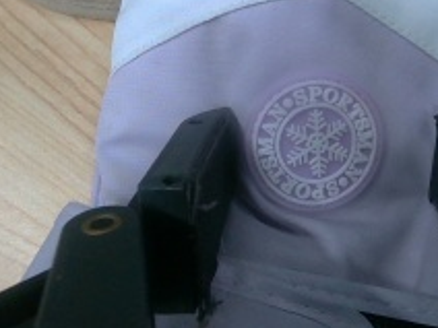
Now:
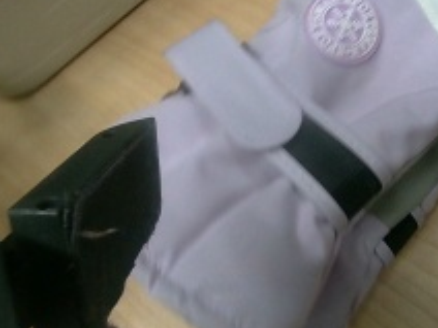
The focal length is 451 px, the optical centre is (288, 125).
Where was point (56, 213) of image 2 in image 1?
on the gripper
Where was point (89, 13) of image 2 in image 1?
out of view
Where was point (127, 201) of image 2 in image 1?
on the gripper
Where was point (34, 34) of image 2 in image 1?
out of view
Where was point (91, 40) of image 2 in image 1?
out of view
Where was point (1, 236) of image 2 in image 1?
out of view
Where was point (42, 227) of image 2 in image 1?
on the gripper
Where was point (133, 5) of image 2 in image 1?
out of view
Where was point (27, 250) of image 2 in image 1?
on the gripper
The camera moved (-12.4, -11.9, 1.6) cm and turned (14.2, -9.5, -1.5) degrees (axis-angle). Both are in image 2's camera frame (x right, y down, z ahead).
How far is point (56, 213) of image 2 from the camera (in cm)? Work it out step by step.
Same point in image 1: it moves with the camera, so can't triangulate
Depth by eye: about 6.2 cm
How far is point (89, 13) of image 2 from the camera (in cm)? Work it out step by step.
Same point in image 1: out of view, so can't triangulate
Depth by eye: about 28.2 cm
